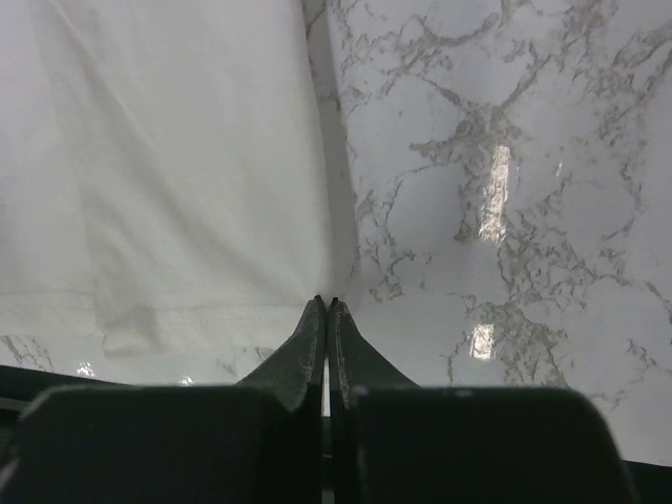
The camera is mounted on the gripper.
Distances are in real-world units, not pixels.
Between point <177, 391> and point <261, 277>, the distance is 0.129 m.
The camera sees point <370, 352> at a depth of 0.095 m.
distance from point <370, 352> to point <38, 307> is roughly 0.183 m
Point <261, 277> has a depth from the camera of 0.162 m.
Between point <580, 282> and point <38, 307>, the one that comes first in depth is point <580, 282>.
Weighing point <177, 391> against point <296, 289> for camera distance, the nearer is point <177, 391>.
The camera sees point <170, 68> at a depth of 0.145 m.
